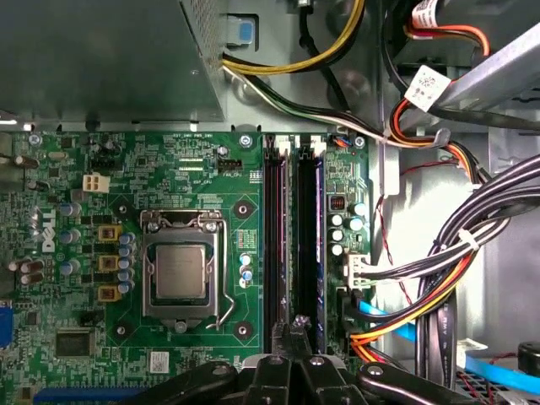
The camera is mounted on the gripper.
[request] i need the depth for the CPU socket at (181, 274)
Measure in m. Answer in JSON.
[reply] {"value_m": 0.202}
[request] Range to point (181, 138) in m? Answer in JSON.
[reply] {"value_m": 0.212}
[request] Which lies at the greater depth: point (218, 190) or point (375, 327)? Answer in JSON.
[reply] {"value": "point (218, 190)"}
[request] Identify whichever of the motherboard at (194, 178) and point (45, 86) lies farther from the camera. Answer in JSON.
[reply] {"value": "motherboard at (194, 178)"}
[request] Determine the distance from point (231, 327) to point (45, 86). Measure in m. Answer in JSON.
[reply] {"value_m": 0.166}
